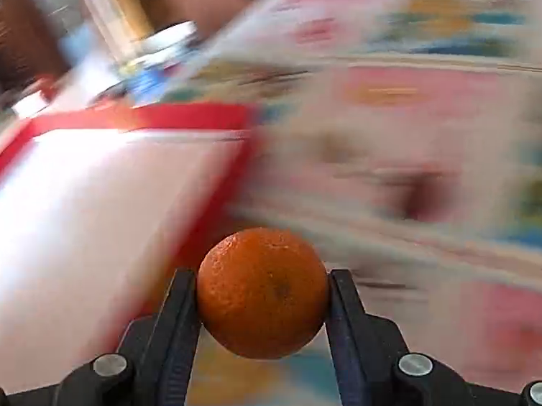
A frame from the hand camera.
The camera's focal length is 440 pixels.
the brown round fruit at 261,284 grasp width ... 3 centimetres.
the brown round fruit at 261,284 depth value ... 10 centimetres.
